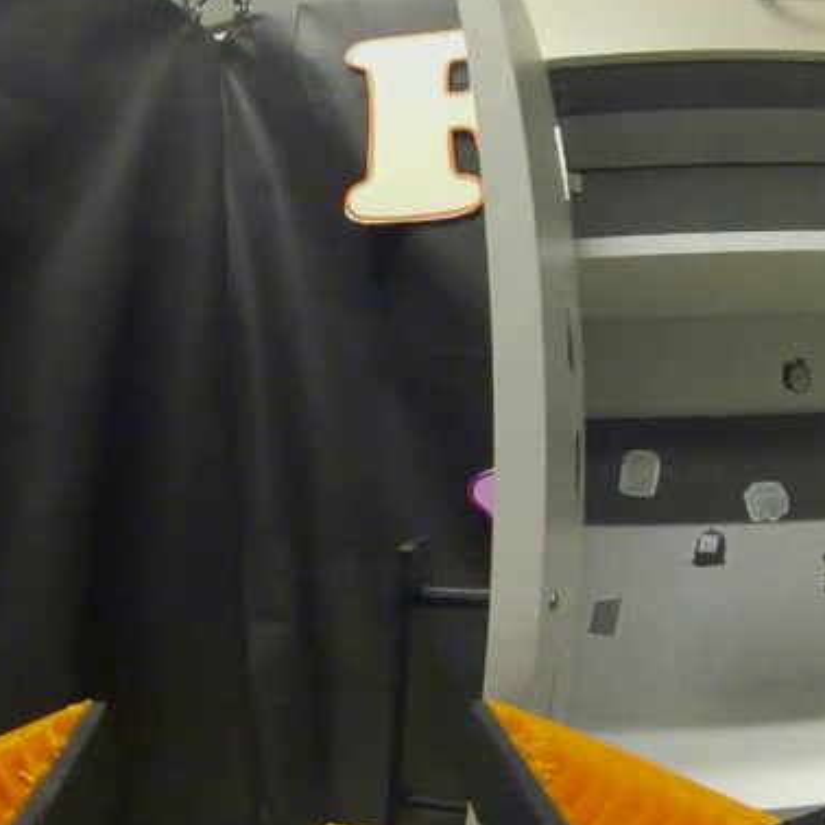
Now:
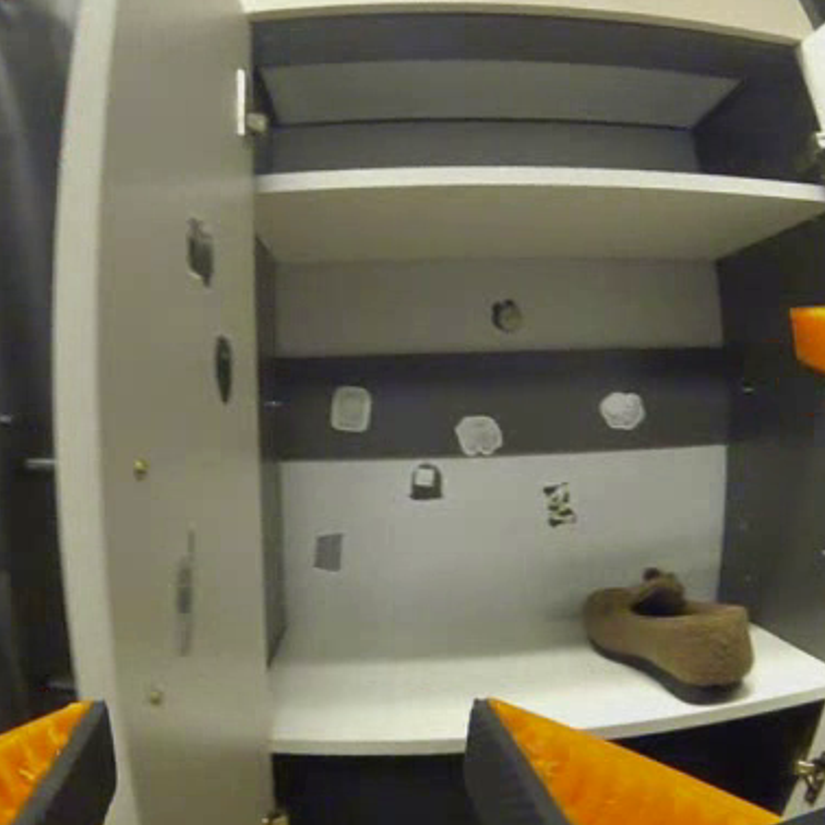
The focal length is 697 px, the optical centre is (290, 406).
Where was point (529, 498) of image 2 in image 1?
[808, 565]
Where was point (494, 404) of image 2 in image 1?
[782, 469]
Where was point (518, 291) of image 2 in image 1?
[808, 349]
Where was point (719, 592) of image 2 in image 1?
out of view
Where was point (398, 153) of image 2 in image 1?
[687, 202]
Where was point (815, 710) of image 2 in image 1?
out of view
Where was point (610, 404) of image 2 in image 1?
out of view
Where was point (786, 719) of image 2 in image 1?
out of view
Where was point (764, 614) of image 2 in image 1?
out of view
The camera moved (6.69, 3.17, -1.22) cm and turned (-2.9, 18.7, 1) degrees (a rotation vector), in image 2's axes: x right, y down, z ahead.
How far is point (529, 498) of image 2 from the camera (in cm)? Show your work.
Match in image 1: (808, 565)
Lens distortion: too large to triangulate
Depth: about 67.7 cm
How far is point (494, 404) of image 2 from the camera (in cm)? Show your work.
Match in image 1: (782, 469)
Lens distortion: too large to triangulate
Depth: about 67.7 cm
